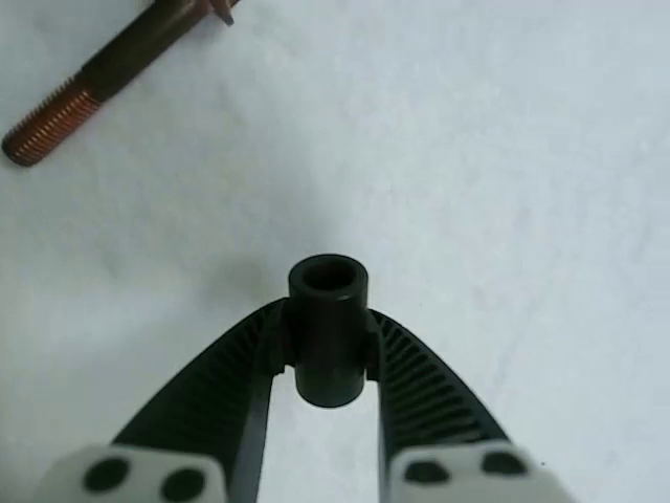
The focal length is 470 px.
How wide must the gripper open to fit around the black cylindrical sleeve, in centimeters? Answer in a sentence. It measures about 2.2 centimetres.
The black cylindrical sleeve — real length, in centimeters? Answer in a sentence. I'd say 4.2 centimetres.
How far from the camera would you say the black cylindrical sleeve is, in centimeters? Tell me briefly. Looks like 11.4 centimetres.
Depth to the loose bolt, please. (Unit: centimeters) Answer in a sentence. The depth is 12.3 centimetres.
